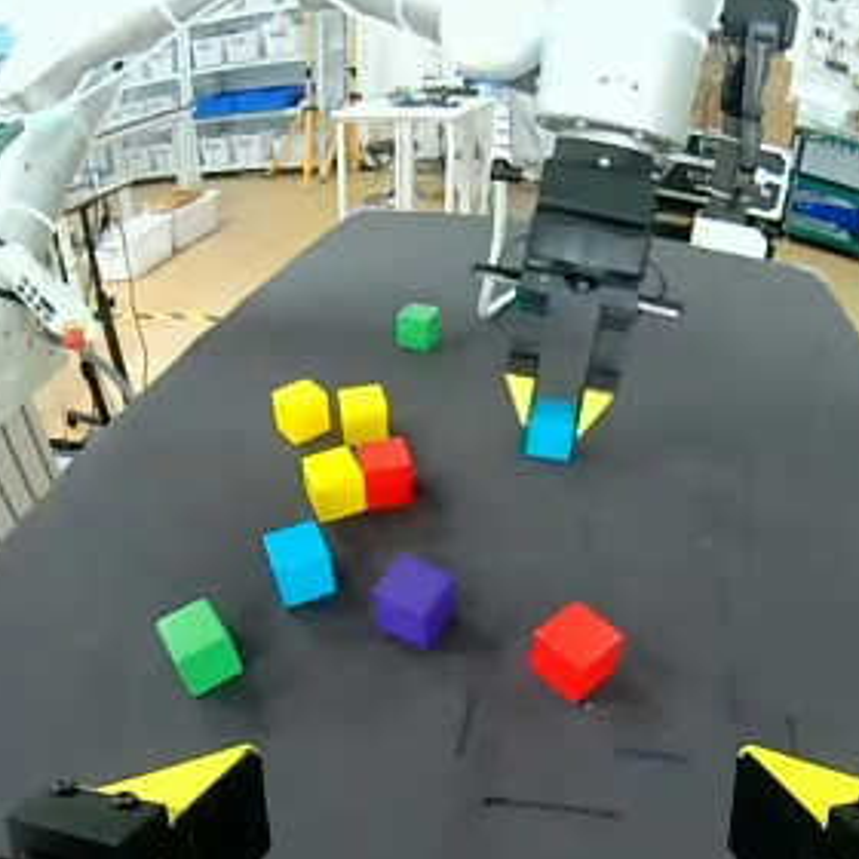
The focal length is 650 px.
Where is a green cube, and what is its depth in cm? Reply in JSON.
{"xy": [200, 645], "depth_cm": 27.0}
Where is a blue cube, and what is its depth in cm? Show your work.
Pixel: (296, 550)
Endpoints: (289, 529), (313, 599)
Apparent span = sqrt((313 - 289)^2 + (599 - 529)^2) = 74 px
True span ≈ 3.9 cm
Distance = focal length * true span / apparent span = 650 * 3.9 / 74 = 34.3 cm
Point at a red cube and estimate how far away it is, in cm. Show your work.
Pixel: (575, 651)
Endpoints: (546, 681), (606, 620)
Apparent span = sqrt((606 - 546)^2 + (681 - 620)^2) = 86 px
True span ≈ 4.0 cm
Distance = focal length * true span / apparent span = 650 * 4.0 / 86 = 30.2 cm
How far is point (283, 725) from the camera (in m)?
0.28
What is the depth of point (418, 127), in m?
3.34
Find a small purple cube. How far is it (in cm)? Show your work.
Pixel: (418, 596)
Endpoints: (398, 635), (432, 566)
Apparent span = sqrt((432 - 398)^2 + (635 - 566)^2) = 77 px
True span ≈ 3.8 cm
Distance = focal length * true span / apparent span = 650 * 3.8 / 77 = 32.1 cm
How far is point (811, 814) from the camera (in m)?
0.08
